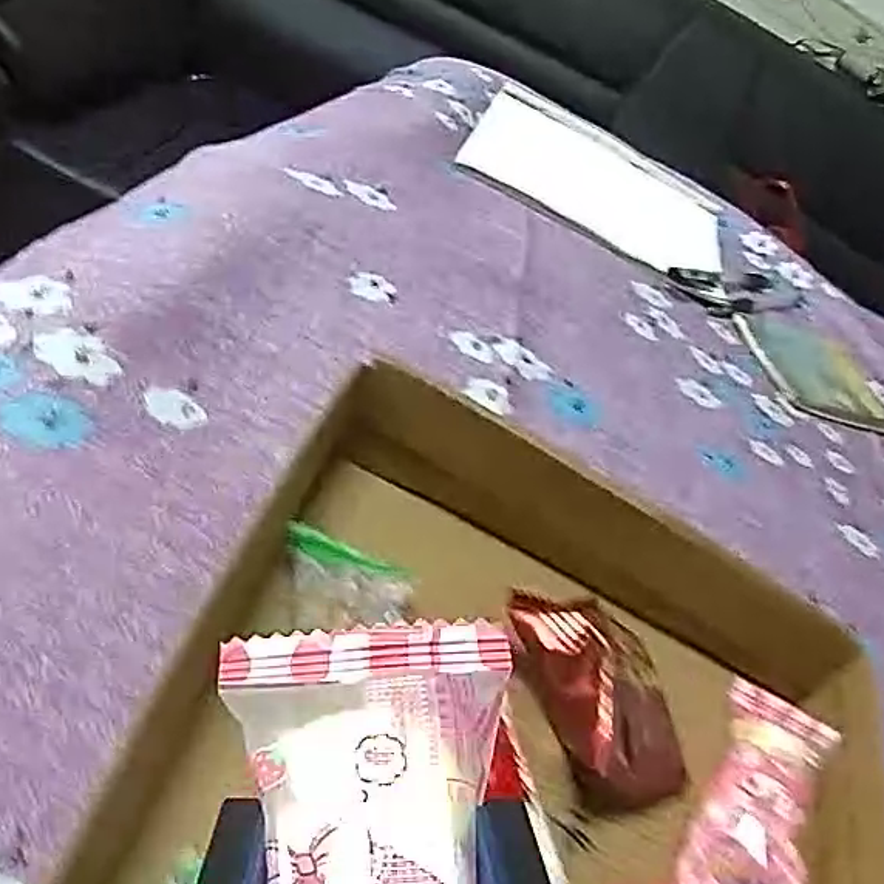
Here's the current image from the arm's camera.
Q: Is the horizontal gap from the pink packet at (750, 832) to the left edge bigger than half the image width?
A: yes
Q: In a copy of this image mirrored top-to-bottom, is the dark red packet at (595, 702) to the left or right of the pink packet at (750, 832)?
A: left
